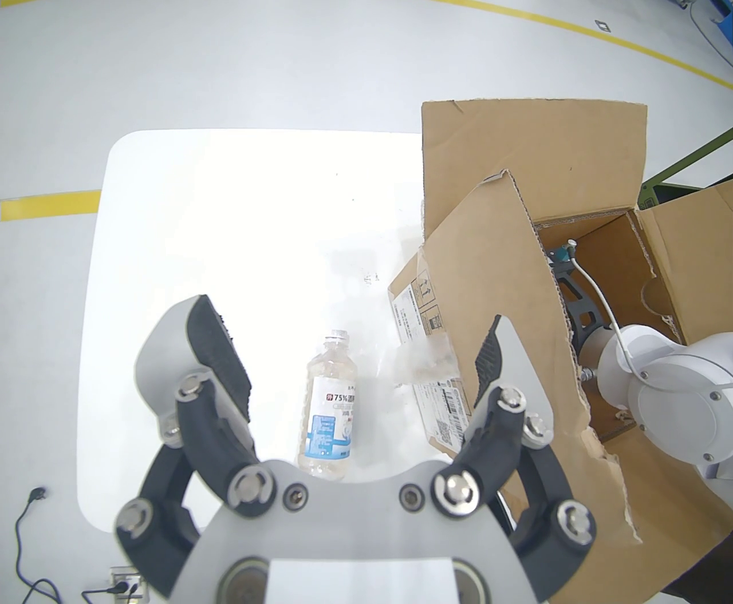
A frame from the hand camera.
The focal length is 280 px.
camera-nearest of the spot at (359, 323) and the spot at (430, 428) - the spot at (430, 428)
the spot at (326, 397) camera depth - 34.5 cm
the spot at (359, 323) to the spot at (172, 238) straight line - 31.7 cm
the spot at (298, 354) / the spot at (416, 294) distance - 19.8 cm
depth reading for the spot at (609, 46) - 69.7 cm
